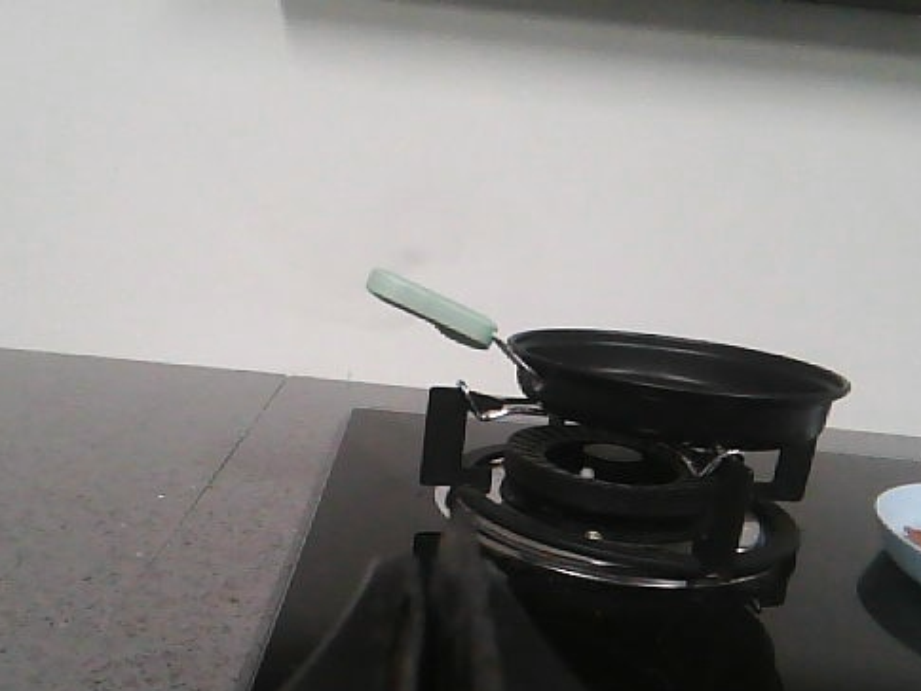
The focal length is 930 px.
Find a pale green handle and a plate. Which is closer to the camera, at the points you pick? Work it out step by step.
Pale green handle: at (432, 306), depth: about 41.2 cm
Plate: at (916, 509), depth: about 52.2 cm
Comparison: 41.2 < 52.2
Closer: pale green handle
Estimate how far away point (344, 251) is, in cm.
72.8
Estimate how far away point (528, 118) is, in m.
0.698
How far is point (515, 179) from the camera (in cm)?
71.1
